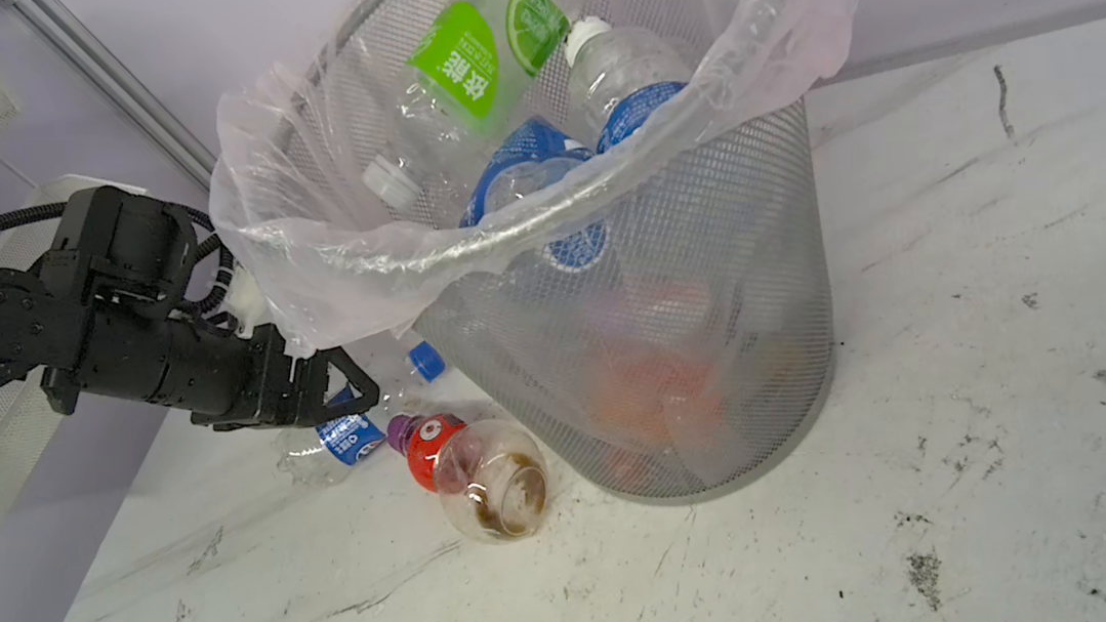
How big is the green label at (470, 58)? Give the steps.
Actual size: about 4.3 cm
Edge pixels: (432, 29), (497, 80)
Apparent size = sqrt((497 - 432)^2 + (80 - 29)^2) = 83 px
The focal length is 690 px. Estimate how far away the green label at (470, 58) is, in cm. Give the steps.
Depth = focal length * actual size / apparent size = 690 * 4.3 / 83 = 35.7 cm
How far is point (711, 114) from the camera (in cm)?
22.3
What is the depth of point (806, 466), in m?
0.424
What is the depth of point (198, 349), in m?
0.468
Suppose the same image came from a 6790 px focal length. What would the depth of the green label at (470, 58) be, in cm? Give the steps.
Depth = focal length * actual size / apparent size = 6790 * 4.3 / 83 = 351.8 cm
